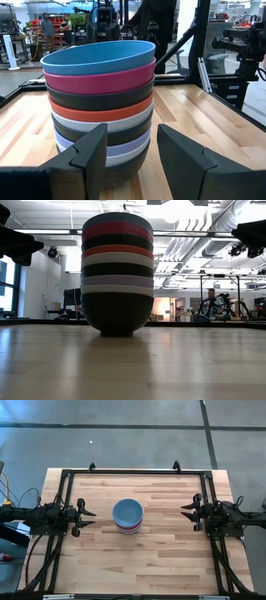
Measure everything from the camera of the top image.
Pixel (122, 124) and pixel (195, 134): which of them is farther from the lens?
Pixel (195, 134)
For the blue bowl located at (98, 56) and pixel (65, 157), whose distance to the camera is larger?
The blue bowl located at (98, 56)
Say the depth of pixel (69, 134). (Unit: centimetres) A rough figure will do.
20 cm
